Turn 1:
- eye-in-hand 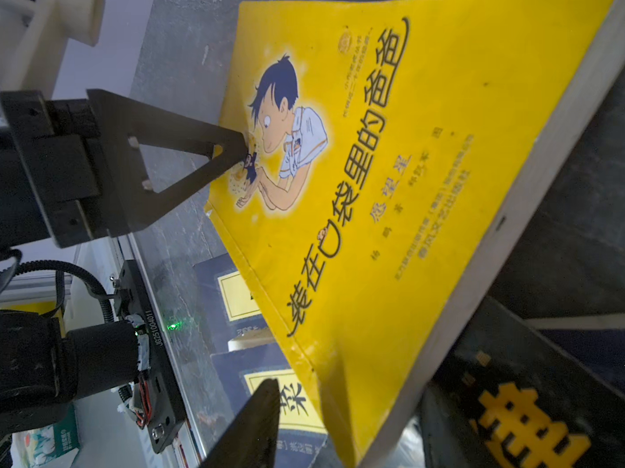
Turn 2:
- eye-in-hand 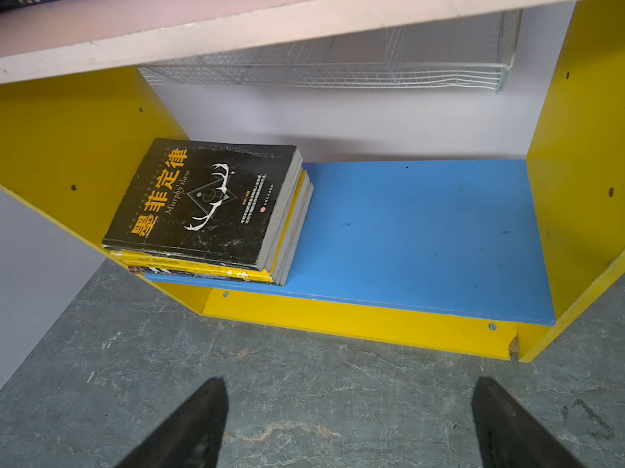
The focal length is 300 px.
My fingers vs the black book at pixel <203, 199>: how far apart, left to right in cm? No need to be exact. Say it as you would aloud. seventeen centimetres left
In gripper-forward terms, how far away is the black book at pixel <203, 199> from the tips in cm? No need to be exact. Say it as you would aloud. twenty-six centimetres
